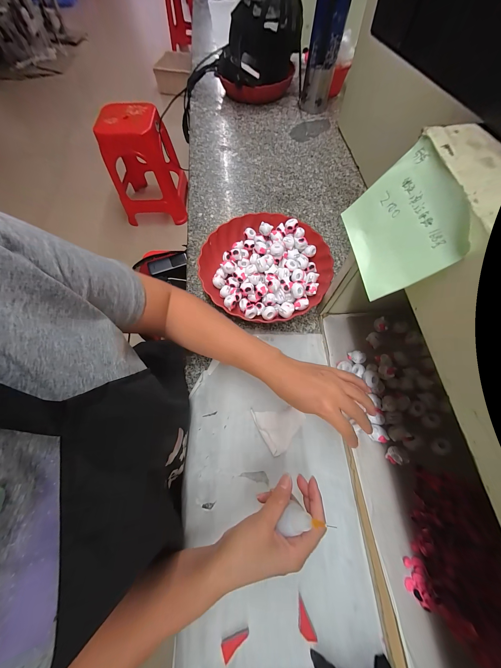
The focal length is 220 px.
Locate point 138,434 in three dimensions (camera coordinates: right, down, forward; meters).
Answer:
(-0.103, 0.093, 0.199)

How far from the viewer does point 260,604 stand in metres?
0.262

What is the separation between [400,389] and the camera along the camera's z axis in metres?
0.329

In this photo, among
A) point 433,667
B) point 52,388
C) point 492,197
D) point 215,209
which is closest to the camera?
point 492,197

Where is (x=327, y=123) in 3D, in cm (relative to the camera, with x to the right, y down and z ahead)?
(23.1, -63.5, 65.3)

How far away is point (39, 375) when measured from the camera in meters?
0.148

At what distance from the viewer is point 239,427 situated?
1.101 ft

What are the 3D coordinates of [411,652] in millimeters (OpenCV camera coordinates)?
(173, 343, 233)

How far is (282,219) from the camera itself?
1.444 ft

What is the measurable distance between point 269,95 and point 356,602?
1149mm

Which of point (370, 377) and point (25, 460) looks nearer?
point (25, 460)

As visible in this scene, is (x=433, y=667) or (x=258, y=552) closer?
(x=258, y=552)

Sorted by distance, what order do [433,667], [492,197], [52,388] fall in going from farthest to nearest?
[433,667]
[52,388]
[492,197]

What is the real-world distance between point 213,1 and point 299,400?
6.823ft

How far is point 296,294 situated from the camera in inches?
14.77

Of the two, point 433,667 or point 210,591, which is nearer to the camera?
point 210,591

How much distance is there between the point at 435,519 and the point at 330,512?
125mm

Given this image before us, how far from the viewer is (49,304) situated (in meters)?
0.170

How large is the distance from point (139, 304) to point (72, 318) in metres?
0.081

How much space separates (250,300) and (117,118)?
1608 millimetres

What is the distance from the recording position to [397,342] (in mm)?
363

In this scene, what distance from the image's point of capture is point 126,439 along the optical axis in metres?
0.187
